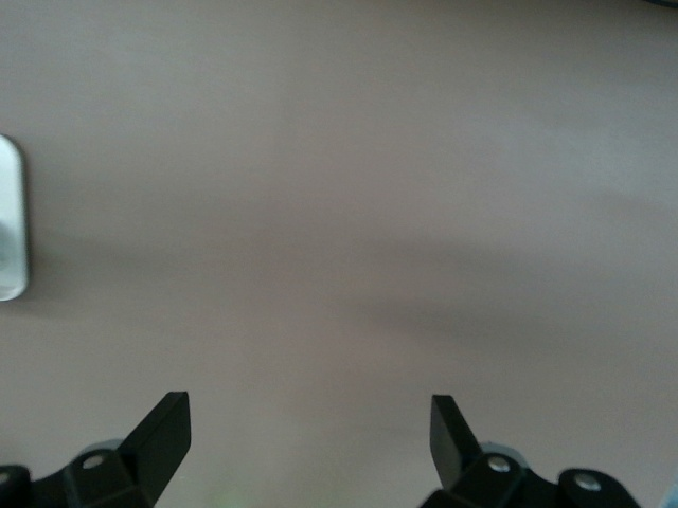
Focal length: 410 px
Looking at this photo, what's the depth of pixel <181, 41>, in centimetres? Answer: 48.1
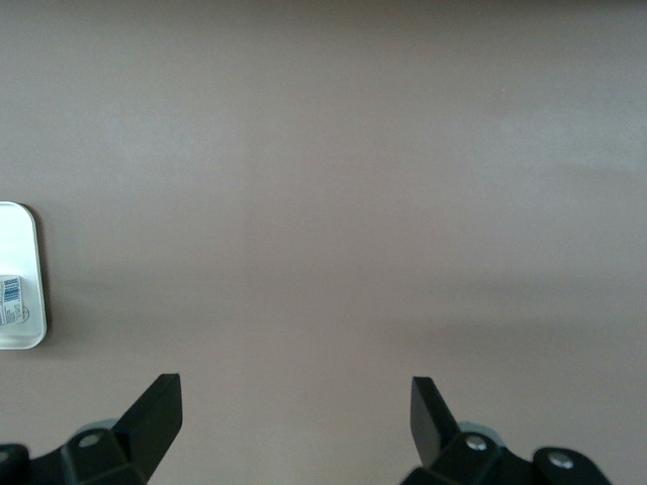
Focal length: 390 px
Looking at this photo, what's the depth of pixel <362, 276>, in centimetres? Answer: 57.0
